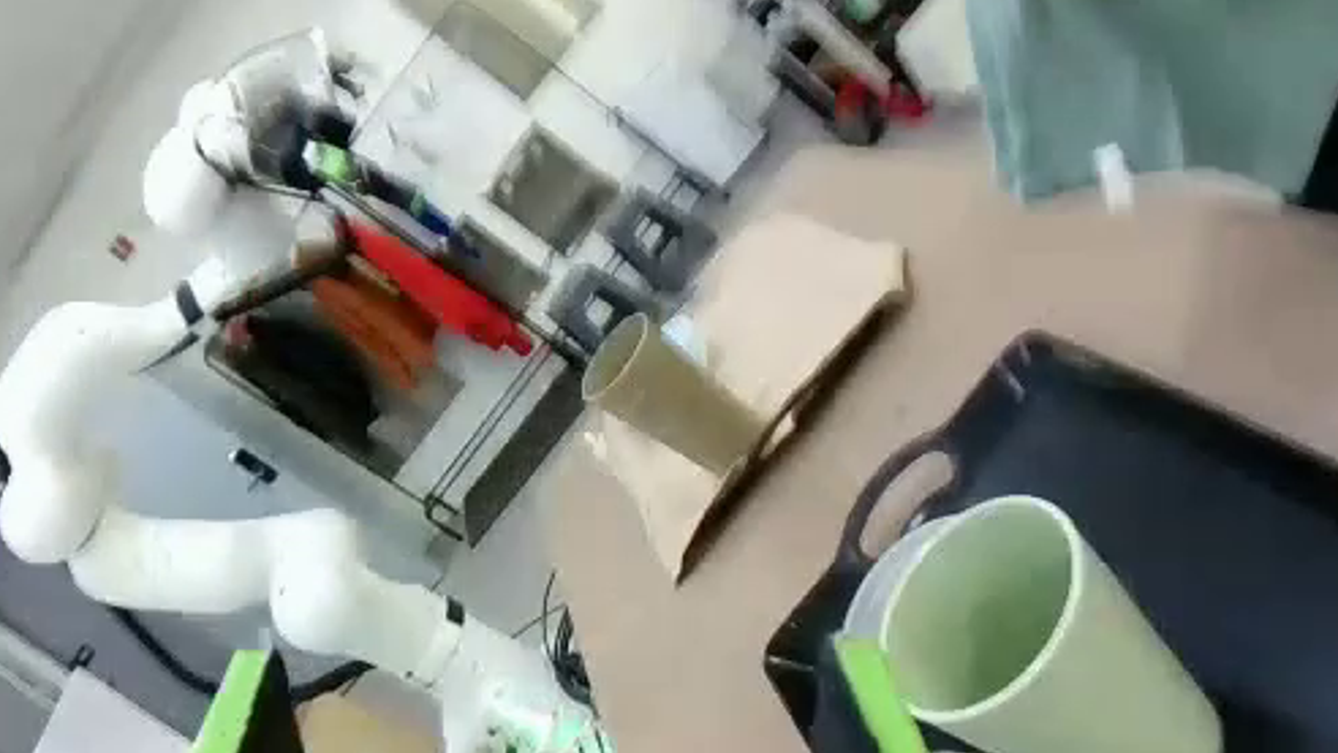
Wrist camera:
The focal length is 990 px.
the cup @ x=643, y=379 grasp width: 0.07 meters
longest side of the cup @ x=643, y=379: 0.16 meters
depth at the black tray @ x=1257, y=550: 0.38 meters
